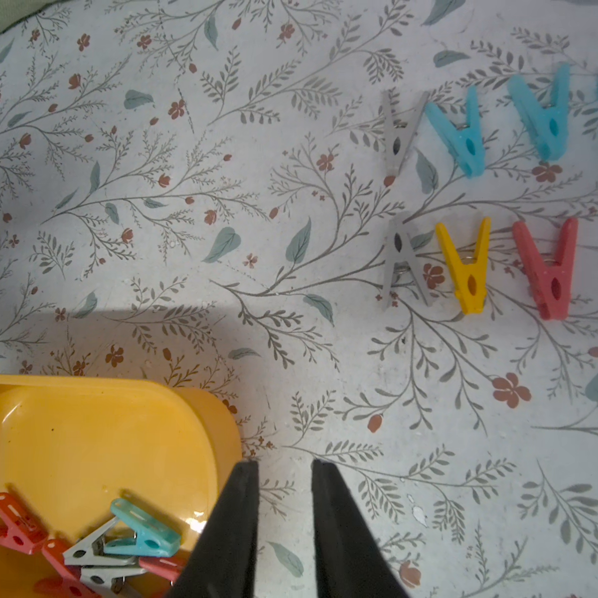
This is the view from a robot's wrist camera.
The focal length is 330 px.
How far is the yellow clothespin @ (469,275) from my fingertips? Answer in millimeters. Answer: Around 163 millimetres to the yellow clothespin @ (469,275).
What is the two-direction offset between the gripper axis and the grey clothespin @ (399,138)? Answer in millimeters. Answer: Go 75 millimetres right and 74 millimetres up.
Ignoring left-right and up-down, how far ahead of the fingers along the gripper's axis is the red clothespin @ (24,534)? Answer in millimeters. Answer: Roughly 85 millimetres ahead of the tips.
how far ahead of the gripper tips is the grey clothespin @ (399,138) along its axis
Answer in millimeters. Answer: 180 millimetres or so.
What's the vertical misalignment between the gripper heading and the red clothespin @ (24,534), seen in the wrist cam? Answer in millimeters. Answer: 176 millimetres down in the tool frame.
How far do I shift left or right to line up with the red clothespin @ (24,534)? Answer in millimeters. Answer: 197 millimetres left, roughly.
